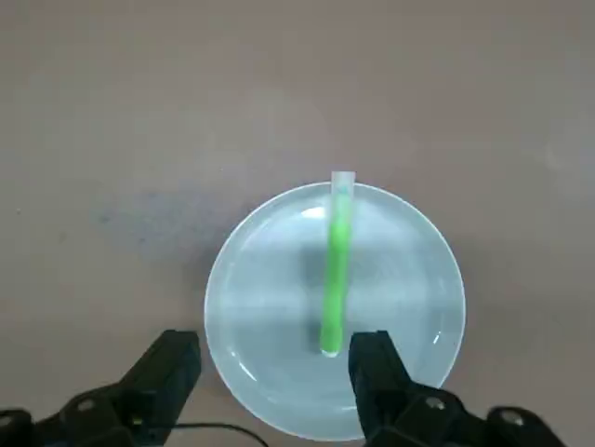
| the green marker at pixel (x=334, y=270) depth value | 256 millimeters |
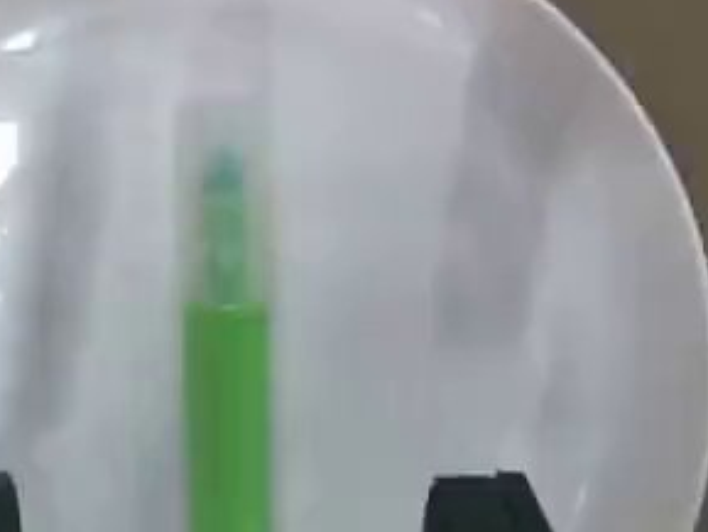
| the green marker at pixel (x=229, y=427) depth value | 176 millimeters |
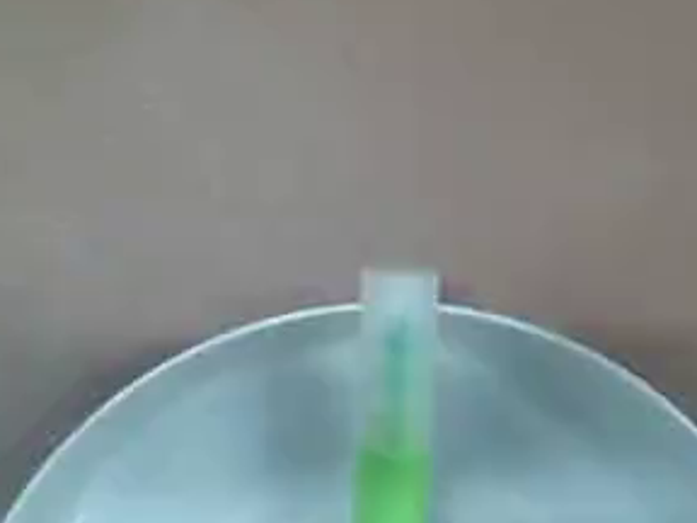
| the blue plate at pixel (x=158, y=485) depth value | 204 millimeters |
